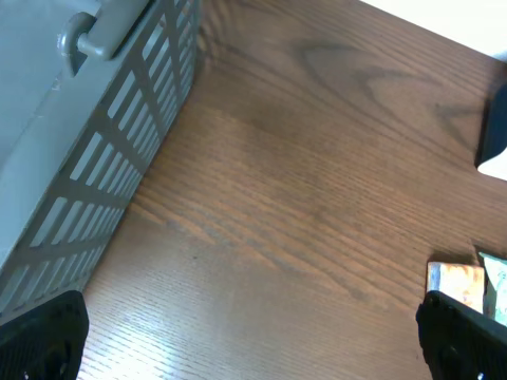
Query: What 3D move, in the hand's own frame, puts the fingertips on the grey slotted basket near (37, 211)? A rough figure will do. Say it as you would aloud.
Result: Left eight centimetres; up one centimetre; forward five centimetres
